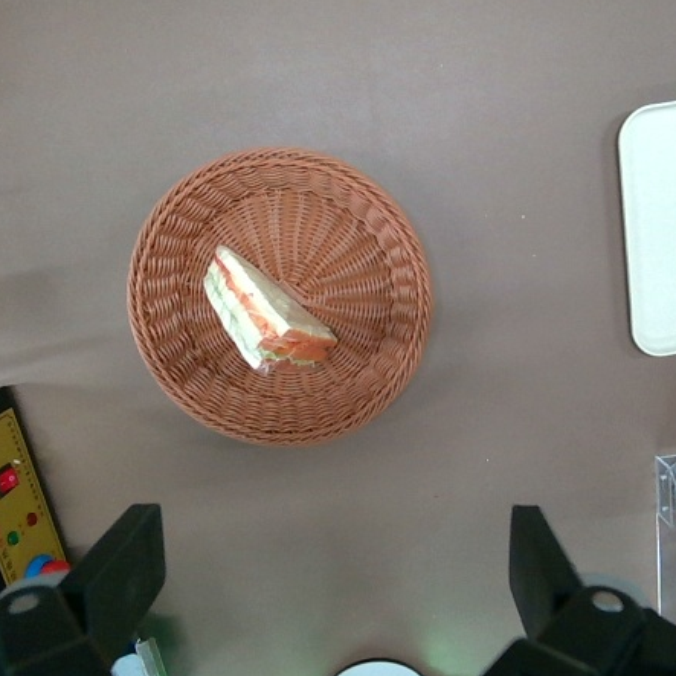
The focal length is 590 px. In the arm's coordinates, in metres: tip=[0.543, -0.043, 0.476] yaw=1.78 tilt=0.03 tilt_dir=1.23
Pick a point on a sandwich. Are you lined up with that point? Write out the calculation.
Sandwich: at (264, 312)
Spot straight below the gripper: (358, 294)
Error right in the image ≈ -0.081 m
Error up in the image ≈ 0.000 m
Image right, in the arm's axes = (cos(yaw), sin(yaw)) = (cos(1.78), sin(1.78)) = (-0.208, 0.978)
Image up, in the arm's axes = (-sin(yaw), cos(yaw)) = (-0.978, -0.208)
Move = error right × image right + error up × image up = -0.081 × (-0.208, 0.978) + 0.000 × (-0.978, -0.208) = (0.017, -0.079) m
New position = tip + move = (0.543, -0.043) + (0.017, -0.079) = (0.560, -0.122) m
Length of the move = √(0.017² + (-0.079)²) = 0.081 m
Lined up (within 0.02 m)? 0.081 ≥ 0.02, so no
